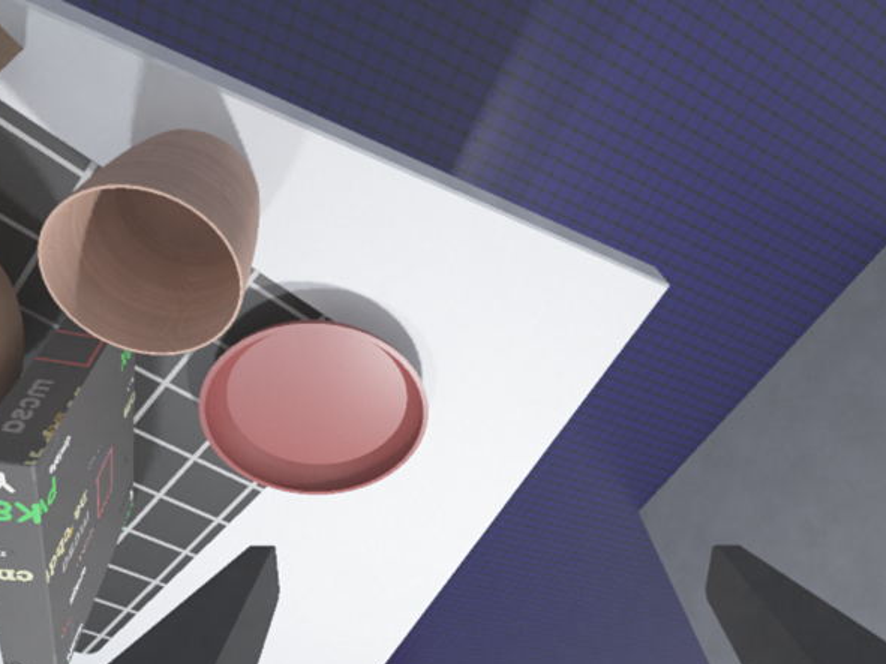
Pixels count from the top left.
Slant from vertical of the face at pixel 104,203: 5°
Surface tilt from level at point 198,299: 87°
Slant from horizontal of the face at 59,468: 90°
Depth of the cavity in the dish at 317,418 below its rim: 18 mm
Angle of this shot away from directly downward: 34°
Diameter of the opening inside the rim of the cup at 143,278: 76 mm
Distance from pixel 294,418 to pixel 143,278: 148 mm
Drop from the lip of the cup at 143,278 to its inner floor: 93 mm
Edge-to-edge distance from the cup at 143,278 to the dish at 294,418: 44 mm
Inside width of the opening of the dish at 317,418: 140 mm
